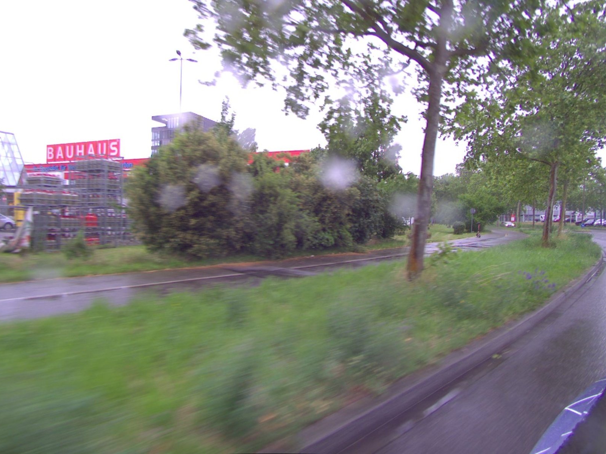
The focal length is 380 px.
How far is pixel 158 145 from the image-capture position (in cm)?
1074

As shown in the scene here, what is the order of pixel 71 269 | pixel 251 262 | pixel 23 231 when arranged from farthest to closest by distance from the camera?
pixel 23 231 → pixel 251 262 → pixel 71 269

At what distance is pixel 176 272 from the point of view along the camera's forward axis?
9.35 metres

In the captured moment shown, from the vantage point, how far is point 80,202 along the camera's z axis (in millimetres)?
18251

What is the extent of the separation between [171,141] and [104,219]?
8.49 meters

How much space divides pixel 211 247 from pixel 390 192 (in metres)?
13.2

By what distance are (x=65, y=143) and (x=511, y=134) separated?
207 feet

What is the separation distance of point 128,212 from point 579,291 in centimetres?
1229

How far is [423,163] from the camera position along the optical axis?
7.27 m

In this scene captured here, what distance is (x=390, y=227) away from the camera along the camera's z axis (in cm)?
2194

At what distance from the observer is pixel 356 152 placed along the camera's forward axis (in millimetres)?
28734

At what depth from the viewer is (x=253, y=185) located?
14232mm

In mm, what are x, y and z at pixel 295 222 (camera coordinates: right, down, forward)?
(-277, -147, 12963)

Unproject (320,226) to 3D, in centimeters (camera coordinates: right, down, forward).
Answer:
(68, -3, 1483)

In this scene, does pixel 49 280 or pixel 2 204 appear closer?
pixel 49 280

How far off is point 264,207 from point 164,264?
465cm

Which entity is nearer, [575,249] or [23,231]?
[23,231]

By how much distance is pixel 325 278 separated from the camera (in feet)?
25.2

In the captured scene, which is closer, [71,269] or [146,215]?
[71,269]

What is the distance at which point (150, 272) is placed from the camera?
31.2ft

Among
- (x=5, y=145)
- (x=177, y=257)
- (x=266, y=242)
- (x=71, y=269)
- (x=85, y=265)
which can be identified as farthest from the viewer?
(x=5, y=145)

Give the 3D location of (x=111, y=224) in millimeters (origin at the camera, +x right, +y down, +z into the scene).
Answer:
(-9654, -91, 18315)

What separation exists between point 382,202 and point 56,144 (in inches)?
2426
